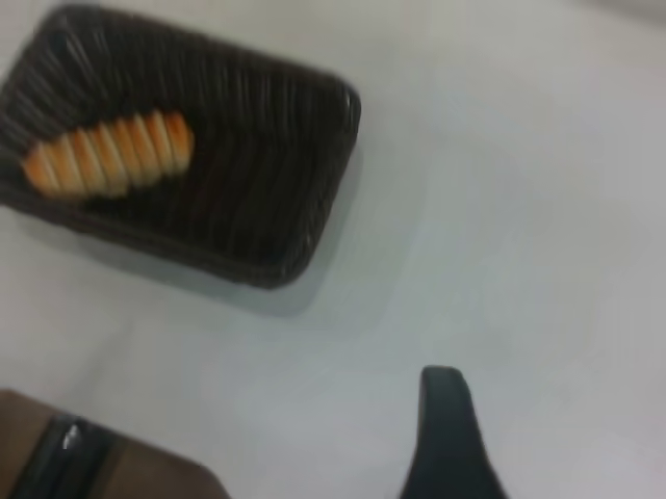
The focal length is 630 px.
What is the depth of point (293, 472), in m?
0.537
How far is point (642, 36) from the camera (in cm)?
67.7
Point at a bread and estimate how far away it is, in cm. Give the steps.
Pixel: (105, 160)
Edges: (29, 181), (193, 138)
Apparent size = sqrt((193 - 29)**2 + (181 - 138)**2) = 170 px
True size ~ 14.7 cm
Depth = focal length * true size / apparent size = 630 * 14.7 / 170 = 54.5 cm
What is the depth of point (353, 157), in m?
0.637
